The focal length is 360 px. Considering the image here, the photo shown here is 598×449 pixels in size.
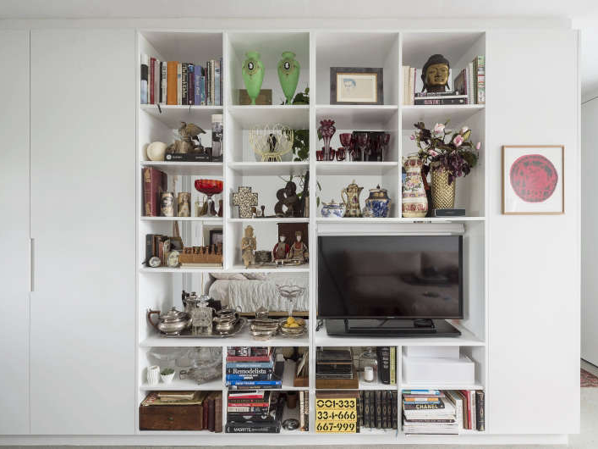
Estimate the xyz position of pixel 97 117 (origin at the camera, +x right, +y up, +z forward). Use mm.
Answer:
(-1220, 649, 2189)

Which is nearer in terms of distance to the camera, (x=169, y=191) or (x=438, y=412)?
(x=438, y=412)

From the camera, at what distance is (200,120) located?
253cm

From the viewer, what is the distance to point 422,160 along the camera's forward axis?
2260 mm

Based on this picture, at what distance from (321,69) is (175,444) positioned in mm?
2657

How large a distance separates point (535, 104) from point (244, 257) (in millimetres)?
2006

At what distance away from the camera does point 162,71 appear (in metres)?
2.24

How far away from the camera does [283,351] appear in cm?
254

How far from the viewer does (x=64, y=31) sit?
218 centimetres

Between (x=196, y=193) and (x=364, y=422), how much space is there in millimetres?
1843

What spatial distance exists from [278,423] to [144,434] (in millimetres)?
814

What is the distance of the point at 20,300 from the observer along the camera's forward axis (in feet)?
7.21

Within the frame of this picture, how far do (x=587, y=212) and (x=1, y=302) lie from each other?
4845 mm

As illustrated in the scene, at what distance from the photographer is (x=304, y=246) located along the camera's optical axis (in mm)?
2385

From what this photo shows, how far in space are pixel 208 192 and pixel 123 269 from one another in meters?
0.69

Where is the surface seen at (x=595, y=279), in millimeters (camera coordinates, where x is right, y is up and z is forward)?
(2807, -515, 3376)

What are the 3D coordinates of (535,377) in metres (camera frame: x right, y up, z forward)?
(1.42, -0.92, 2.15)

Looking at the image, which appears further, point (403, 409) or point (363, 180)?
point (363, 180)

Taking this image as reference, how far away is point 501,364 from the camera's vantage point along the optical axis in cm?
215

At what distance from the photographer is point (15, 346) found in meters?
2.20
